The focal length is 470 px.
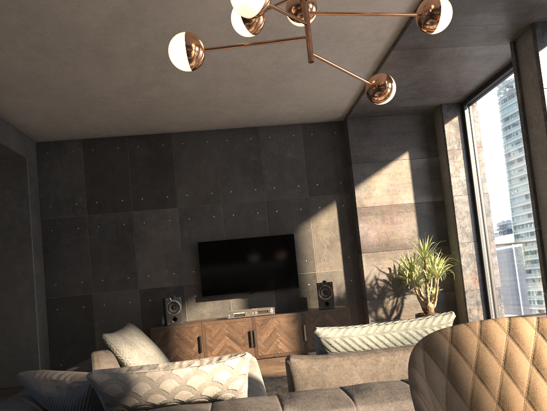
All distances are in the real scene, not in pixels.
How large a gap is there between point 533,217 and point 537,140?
3.06 ft

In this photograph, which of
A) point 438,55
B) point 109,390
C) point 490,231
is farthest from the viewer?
point 490,231

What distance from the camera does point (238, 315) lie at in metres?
5.65

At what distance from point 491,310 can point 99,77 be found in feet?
17.0

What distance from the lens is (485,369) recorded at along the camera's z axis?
896 mm

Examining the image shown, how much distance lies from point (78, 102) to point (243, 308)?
312cm

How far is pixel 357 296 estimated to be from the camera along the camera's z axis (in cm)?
627

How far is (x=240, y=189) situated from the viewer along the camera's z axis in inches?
252

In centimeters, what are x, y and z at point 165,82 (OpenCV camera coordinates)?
(-109, -124, 492)

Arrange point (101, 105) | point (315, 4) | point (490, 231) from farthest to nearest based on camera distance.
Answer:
point (490, 231) > point (101, 105) > point (315, 4)

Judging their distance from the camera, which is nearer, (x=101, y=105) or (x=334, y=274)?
(x=101, y=105)

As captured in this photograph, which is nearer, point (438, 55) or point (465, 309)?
point (438, 55)

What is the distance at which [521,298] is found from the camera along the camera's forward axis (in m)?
5.20

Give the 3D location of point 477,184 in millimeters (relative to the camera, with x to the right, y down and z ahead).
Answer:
(2569, -257, 6025)

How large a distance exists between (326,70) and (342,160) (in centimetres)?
177

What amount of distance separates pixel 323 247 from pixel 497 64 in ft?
9.54

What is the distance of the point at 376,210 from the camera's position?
248 inches

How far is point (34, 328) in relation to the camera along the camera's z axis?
561 centimetres

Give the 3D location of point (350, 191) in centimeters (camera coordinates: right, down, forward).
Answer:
(104, -18, 650)

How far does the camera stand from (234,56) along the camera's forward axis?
4.53 m

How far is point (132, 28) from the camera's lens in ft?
12.8

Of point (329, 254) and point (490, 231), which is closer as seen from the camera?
point (490, 231)

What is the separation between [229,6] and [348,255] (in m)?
3.66
